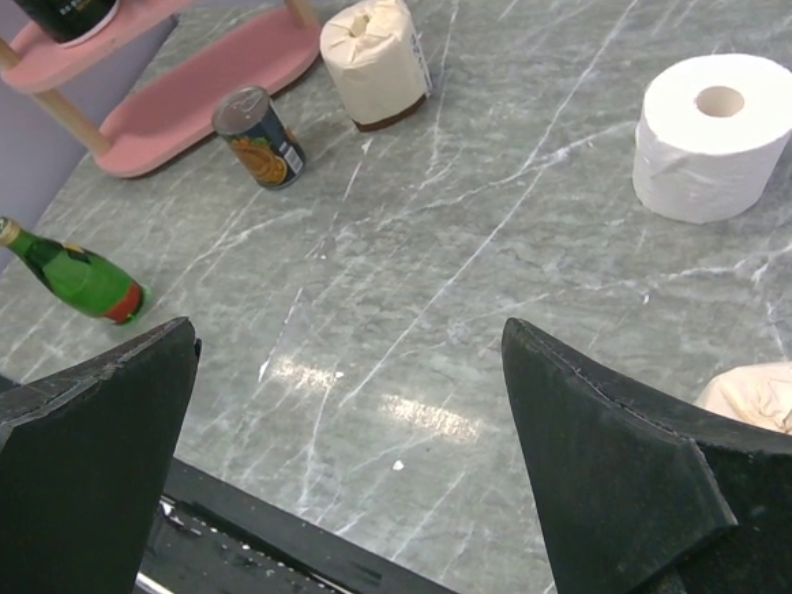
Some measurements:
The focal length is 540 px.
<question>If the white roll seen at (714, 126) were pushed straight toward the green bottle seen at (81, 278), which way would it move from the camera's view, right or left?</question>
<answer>left</answer>
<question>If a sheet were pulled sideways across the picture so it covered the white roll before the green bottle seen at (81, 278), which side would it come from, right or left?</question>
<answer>right</answer>
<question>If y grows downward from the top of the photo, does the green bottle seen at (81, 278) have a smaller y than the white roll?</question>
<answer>no</answer>
